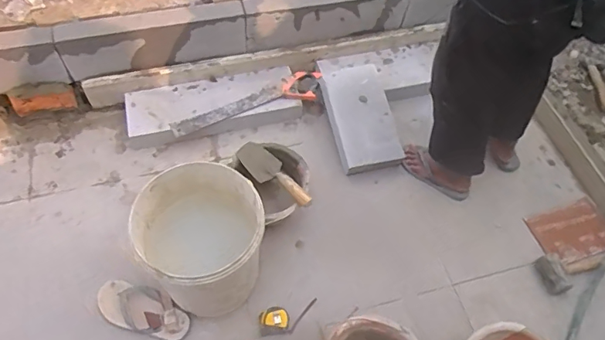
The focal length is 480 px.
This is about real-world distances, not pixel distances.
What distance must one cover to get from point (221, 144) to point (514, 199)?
3.221ft

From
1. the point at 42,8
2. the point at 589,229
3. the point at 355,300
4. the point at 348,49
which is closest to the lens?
the point at 355,300

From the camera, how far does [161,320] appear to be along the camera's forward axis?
1295mm

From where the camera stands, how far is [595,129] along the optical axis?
70.11 inches

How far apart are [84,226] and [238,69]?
70.4 cm

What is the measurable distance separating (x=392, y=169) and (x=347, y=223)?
254mm

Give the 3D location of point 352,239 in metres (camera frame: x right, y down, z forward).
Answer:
(0.152, 0.209, 1.469)

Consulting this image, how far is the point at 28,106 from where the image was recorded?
152.3 cm

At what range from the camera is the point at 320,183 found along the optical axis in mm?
1548

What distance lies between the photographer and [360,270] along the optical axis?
1429 mm

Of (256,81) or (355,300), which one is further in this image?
(256,81)

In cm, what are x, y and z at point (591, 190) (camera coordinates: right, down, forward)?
(95.7, 6.7, 160.0)

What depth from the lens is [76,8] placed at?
208.1 cm

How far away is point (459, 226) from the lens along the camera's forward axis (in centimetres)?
151.3

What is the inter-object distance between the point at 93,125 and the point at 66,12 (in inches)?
31.12

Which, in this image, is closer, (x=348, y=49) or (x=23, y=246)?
(x=23, y=246)

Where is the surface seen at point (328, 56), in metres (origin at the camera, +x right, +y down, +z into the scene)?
(0.096, -0.413, 1.730)

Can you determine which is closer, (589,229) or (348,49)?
(589,229)

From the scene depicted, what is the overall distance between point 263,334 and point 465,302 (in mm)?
577

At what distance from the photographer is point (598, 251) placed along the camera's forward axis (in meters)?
1.478

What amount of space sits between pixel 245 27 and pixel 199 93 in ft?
0.907

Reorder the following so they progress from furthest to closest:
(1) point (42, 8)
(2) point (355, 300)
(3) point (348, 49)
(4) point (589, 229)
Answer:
(1) point (42, 8) → (3) point (348, 49) → (4) point (589, 229) → (2) point (355, 300)

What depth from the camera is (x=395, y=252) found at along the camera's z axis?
1.459 metres
